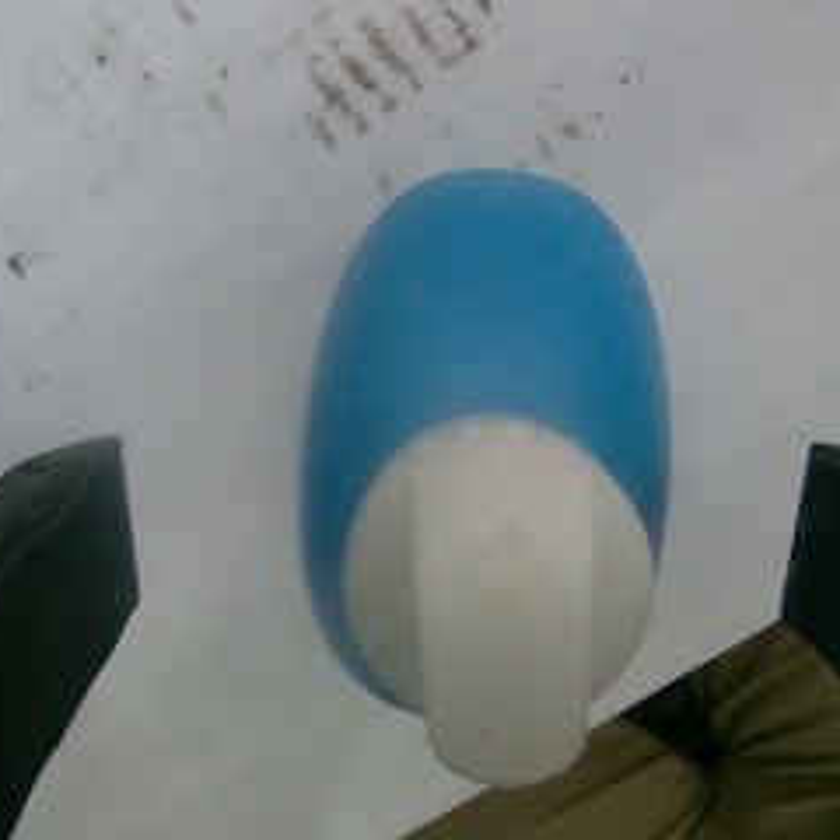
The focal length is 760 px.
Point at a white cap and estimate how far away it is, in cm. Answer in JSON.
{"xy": [498, 551], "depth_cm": 7.1}
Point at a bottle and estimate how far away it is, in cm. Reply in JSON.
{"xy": [488, 425], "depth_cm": 7.9}
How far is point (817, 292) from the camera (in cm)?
25.4
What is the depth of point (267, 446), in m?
0.272
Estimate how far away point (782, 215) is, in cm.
25.0
